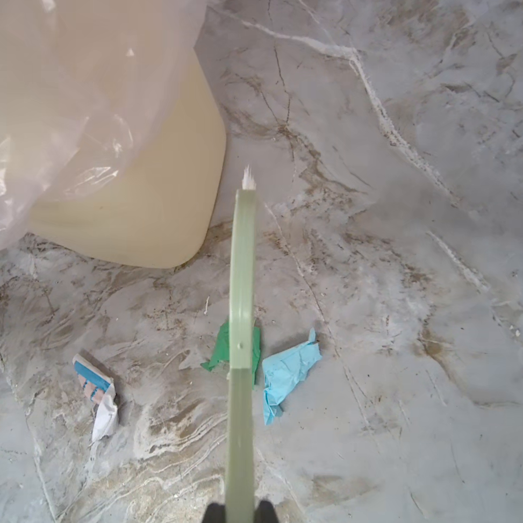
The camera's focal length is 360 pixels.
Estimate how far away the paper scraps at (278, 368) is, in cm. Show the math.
True size ≈ 3.7 cm
Opposite edges: (264, 358), (298, 383)
Size in the image = sqrt((298 - 264)^2 + (383 - 358)^2) = 42 px
Distance from the camera = focal length * true size / size in the image = 360 * 3.7 / 42 = 31.7 cm
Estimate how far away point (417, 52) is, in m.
0.36
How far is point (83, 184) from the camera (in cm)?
20.8
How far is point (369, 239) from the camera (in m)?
0.34
